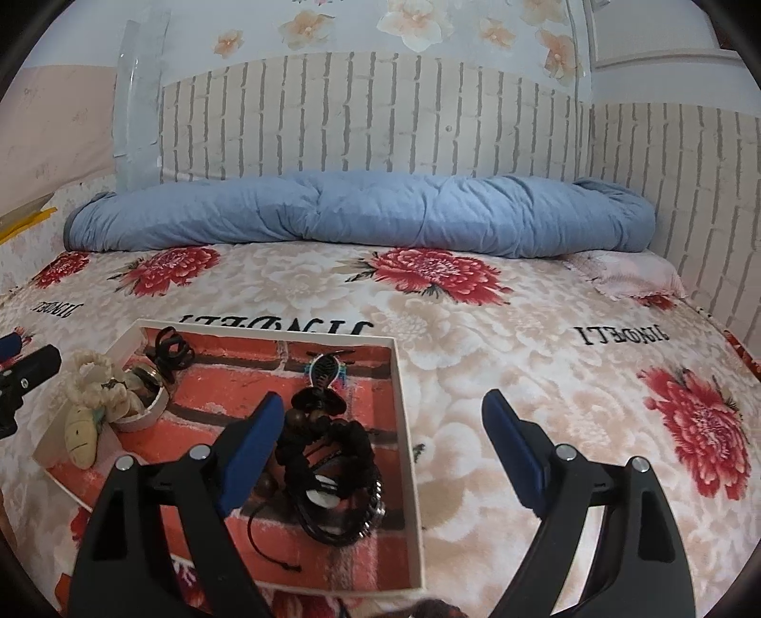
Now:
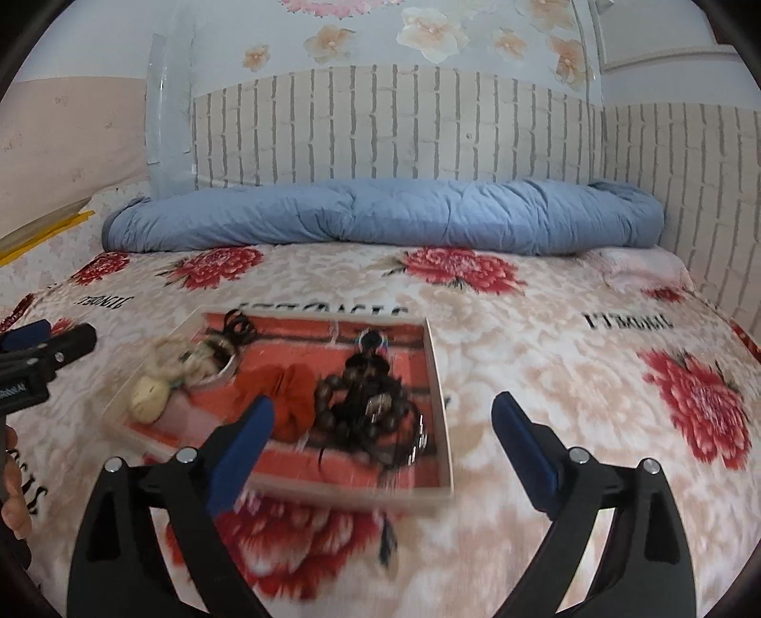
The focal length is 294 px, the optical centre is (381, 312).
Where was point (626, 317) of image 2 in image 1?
[621, 330]
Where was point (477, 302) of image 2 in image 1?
[455, 315]
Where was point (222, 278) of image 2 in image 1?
[172, 283]
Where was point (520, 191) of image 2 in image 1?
[503, 188]
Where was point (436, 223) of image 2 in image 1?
[410, 220]
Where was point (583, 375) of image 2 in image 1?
[582, 405]
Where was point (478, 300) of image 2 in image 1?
[457, 312]
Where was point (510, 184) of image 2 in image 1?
[491, 180]
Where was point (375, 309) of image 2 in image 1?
[334, 324]
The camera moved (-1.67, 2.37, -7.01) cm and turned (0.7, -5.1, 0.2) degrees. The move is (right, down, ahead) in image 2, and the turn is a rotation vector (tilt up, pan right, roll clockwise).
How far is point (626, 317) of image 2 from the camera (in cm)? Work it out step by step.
In image 1: (621, 330)
Lens distortion: too large to triangulate
Depth ≈ 42.2 cm
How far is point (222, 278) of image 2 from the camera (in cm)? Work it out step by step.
In image 1: (172, 283)
Lens distortion: too large to triangulate
Depth ≈ 55.7 cm
